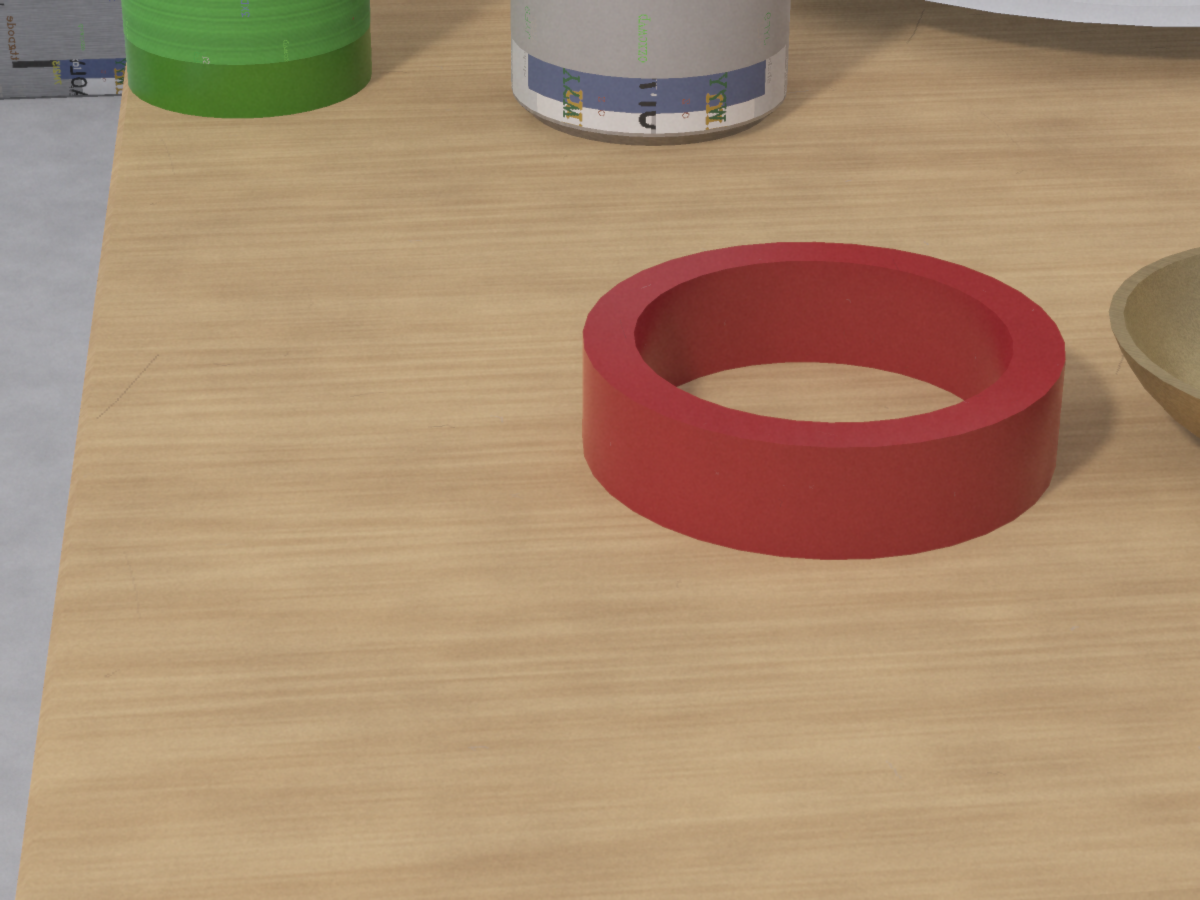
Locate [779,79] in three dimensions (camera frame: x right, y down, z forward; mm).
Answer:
(47, -97, 716)

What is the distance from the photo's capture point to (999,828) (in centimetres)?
43.8

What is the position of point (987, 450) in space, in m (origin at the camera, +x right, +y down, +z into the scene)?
(0.073, 0.000, 0.515)

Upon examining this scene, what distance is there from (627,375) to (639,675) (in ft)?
0.246

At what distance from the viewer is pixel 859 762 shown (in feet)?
1.492

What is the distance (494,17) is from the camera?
2.613 feet

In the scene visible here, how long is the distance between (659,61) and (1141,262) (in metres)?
0.134

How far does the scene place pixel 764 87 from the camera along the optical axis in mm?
709

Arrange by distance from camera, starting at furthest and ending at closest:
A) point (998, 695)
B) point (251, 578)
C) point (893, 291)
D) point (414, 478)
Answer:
point (893, 291) → point (414, 478) → point (251, 578) → point (998, 695)

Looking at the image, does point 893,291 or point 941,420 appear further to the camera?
point 893,291

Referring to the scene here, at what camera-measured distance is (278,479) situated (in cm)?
54.2

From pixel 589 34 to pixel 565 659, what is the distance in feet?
0.828

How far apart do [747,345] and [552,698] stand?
0.138 metres

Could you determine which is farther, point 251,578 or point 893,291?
point 893,291

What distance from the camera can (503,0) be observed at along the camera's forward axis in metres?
0.810

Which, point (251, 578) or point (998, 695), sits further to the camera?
point (251, 578)

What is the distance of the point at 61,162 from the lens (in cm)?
267.2

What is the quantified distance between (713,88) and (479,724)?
27.6 centimetres

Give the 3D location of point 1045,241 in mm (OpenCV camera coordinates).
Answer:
(107, -50, 651)

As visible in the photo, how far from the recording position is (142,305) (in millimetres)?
616

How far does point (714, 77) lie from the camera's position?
696 millimetres

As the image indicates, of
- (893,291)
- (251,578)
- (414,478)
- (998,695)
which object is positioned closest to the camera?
(998,695)

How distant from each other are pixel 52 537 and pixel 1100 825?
1643 mm
